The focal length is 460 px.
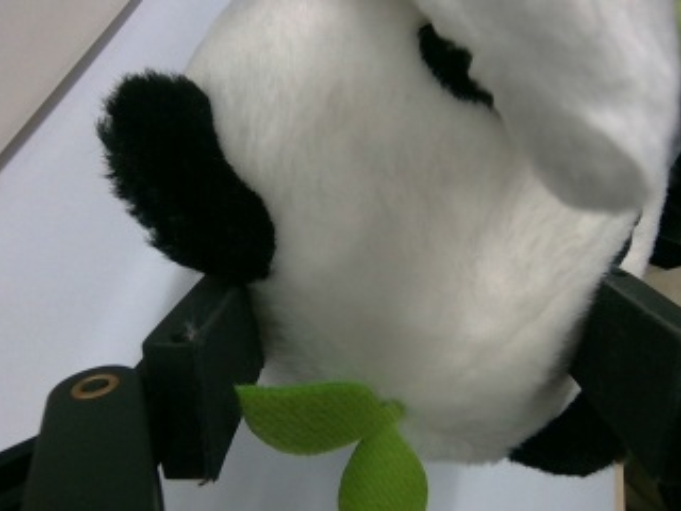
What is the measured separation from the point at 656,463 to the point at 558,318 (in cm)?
2.7

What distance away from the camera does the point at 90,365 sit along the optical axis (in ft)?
0.670

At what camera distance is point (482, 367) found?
100mm

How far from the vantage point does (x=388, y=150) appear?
9.1cm

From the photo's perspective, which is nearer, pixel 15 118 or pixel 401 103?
pixel 401 103

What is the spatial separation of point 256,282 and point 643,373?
0.224 feet

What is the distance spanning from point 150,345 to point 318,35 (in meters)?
0.065

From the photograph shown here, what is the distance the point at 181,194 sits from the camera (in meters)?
0.080

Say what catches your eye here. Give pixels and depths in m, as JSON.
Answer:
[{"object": "green leaf", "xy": [333, 420], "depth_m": 0.083}]

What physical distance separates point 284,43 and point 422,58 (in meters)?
0.028

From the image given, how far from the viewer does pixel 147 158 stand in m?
0.073

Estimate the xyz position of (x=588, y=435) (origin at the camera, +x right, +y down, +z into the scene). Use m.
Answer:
(0.052, 0.038, 0.094)

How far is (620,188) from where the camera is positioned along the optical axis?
78 mm

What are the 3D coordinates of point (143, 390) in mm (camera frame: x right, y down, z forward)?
(-28, 19, 67)

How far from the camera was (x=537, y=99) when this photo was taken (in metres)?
0.076

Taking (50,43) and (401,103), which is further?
(50,43)

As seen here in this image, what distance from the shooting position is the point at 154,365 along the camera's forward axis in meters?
0.069

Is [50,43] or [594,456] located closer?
[594,456]
